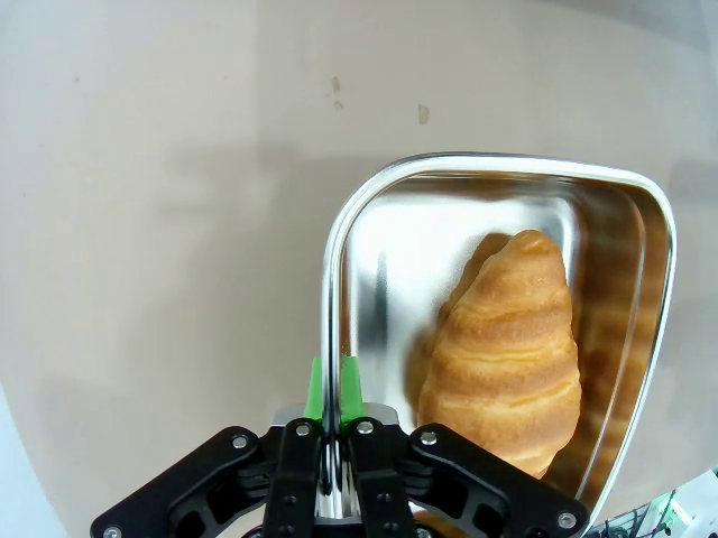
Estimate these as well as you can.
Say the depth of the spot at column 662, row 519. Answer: 51.5 cm
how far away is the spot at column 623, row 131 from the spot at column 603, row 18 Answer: 9.7 cm
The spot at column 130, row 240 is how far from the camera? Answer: 24.7 cm
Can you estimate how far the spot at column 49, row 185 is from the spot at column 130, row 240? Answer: 8.4 cm
